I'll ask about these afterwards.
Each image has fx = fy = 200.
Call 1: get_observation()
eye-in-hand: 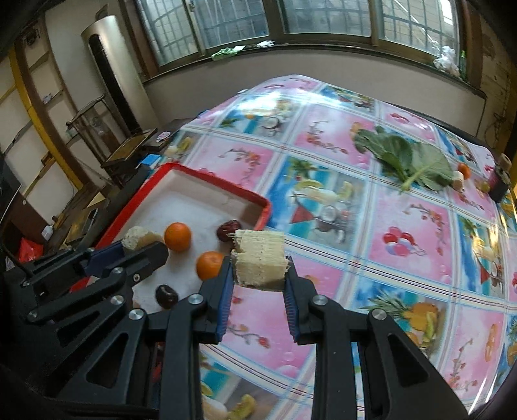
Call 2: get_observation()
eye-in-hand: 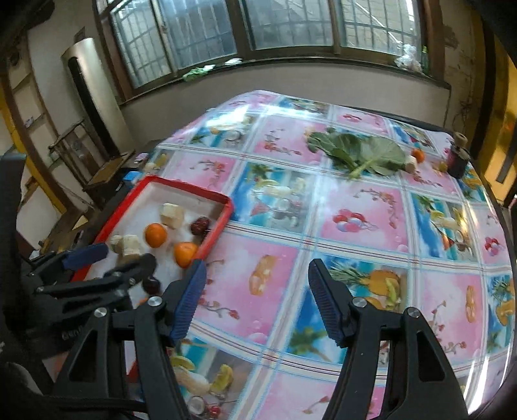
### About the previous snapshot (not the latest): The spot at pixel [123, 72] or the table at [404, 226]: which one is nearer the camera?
The table at [404, 226]

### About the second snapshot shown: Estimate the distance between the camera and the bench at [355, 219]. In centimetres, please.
24.3cm

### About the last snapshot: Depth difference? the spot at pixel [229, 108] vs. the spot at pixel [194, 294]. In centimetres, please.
35.2cm

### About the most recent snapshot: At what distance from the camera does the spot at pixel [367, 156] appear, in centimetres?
31.4cm

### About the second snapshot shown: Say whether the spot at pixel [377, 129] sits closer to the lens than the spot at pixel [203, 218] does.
No

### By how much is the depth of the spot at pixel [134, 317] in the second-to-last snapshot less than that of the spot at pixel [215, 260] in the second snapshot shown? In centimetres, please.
18.0cm

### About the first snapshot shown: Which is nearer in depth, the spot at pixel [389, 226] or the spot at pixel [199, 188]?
The spot at pixel [389, 226]

